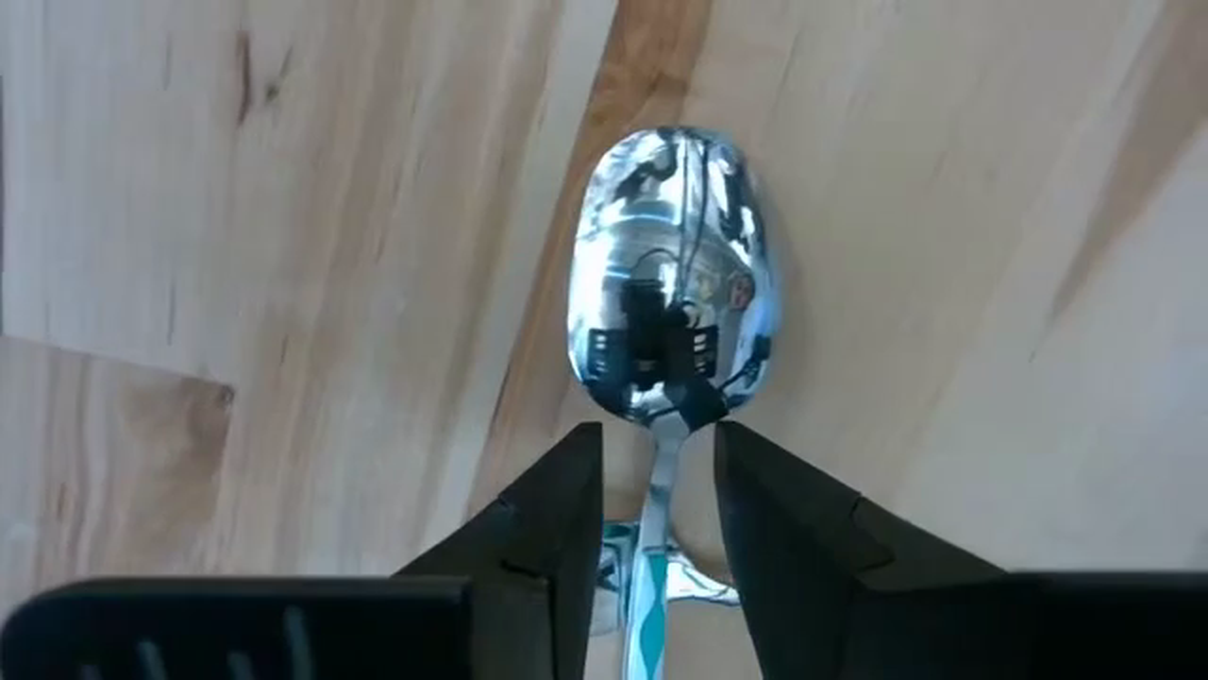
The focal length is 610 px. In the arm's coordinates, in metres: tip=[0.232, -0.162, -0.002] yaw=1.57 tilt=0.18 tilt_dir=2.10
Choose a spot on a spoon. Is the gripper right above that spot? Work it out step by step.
Spoon: pixel (672, 312)
Going straight down, the gripper lands at: (664, 452)
Offset right in the picture ~ -0.002 m
Offset up in the picture ~ 0.027 m
Picture right, in the arm's axes = (cos(yaw), sin(yaw)) = (cos(1.57), sin(1.57)) = (0.001, 1.000)
Picture up, in the arm's axes = (-sin(yaw), cos(yaw)) = (-1.000, 0.001)
Move = offset right * picture right + offset up * picture up = -0.002 * (0.001, 1.000) + 0.027 * (-1.000, 0.001) = (-0.027, -0.002) m
New position = tip + move = (0.232, -0.162) + (-0.027, -0.002) = (0.205, -0.164) m
Length of the move = sqrt((-0.027)**2 + (-0.002)**2) = 0.027 m
Lined up (within 0.02 m)? 0.027 >= 0.02, so no
